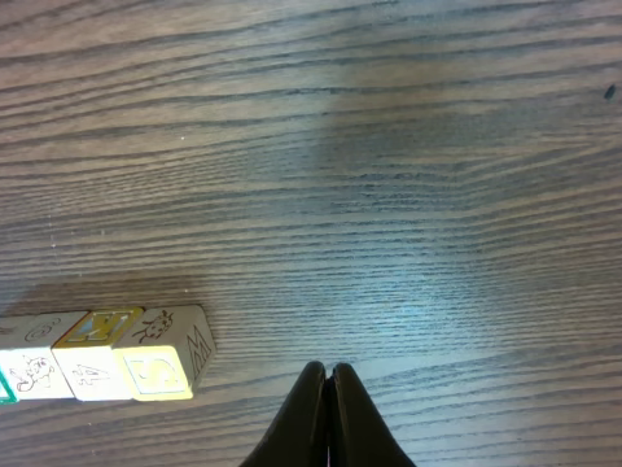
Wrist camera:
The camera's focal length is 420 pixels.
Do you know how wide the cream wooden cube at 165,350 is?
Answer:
4.4 cm
